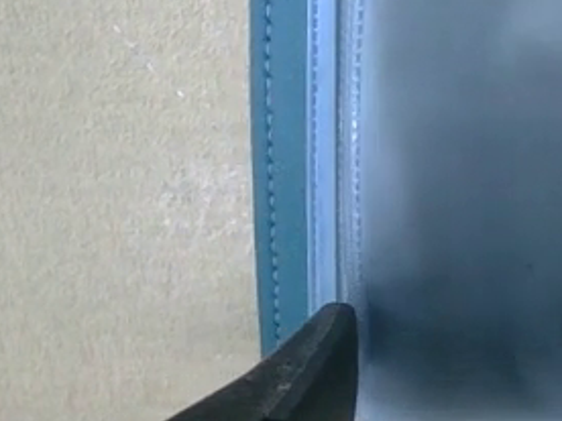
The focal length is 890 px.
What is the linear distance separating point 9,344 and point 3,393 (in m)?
0.013

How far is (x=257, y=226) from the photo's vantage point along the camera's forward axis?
167 millimetres

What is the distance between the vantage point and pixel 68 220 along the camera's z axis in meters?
0.179

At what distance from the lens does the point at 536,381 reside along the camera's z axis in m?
0.156

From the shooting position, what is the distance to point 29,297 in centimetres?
18.8

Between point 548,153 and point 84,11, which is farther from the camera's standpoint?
point 84,11

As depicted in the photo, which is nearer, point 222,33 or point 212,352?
point 222,33

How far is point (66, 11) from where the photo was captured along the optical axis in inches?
6.43

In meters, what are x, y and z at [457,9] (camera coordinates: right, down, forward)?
(0.027, -0.031, 0.136)

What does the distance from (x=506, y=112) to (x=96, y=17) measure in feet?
0.236

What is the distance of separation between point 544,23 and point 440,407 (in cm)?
7.5

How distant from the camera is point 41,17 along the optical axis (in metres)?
0.165

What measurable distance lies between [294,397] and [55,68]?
0.090 meters

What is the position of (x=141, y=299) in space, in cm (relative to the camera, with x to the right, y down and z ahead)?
(-2.6, 1.7, 18.1)

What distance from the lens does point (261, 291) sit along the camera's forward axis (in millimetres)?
171

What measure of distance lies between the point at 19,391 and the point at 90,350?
0.021 metres

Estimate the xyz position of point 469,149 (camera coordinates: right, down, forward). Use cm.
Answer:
(3.1, -1.0, 14.4)

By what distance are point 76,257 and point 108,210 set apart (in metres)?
0.013

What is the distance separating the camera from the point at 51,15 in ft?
0.540

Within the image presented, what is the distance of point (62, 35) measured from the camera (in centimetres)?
16.5
